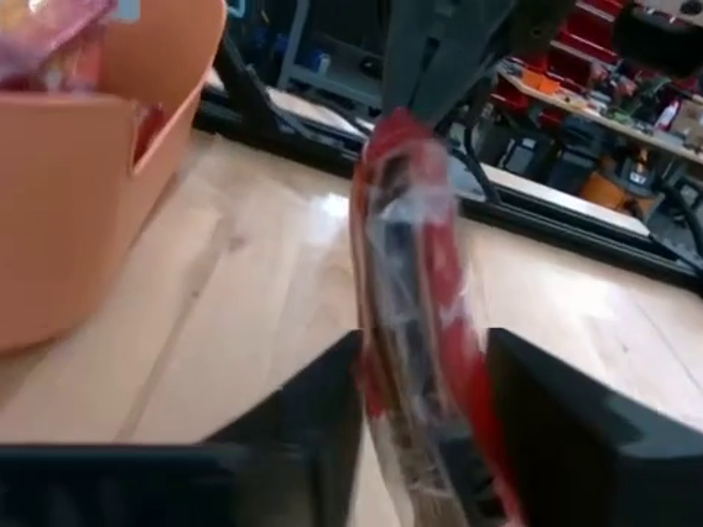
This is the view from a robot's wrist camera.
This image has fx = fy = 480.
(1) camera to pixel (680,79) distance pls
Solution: 170 mm
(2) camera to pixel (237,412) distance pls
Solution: 212 mm
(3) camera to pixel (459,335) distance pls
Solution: 87 mm
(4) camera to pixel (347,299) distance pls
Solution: 301 mm
